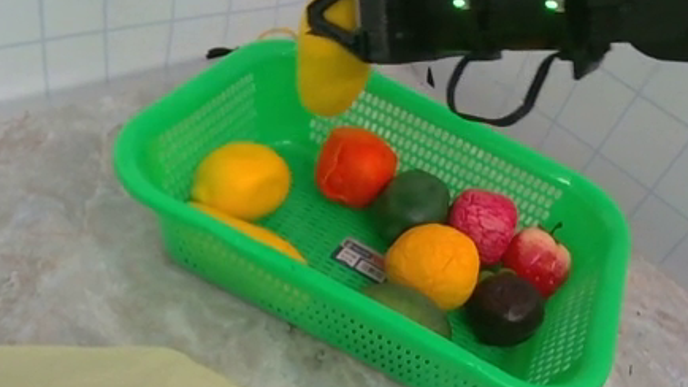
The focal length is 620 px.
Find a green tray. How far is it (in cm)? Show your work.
Location: (577, 354)
Edge pixels: (155, 101), (616, 345)
Size in the image = sqrt((616 - 155)^2 + (345 - 101)^2) = 522 px
Actual size ≈ 37.8 cm
Depth = focal length * actual size / size in the image = 620 * 37.8 / 522 = 44.9 cm
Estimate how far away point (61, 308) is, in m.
0.432
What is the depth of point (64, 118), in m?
0.558
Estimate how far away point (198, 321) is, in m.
0.458
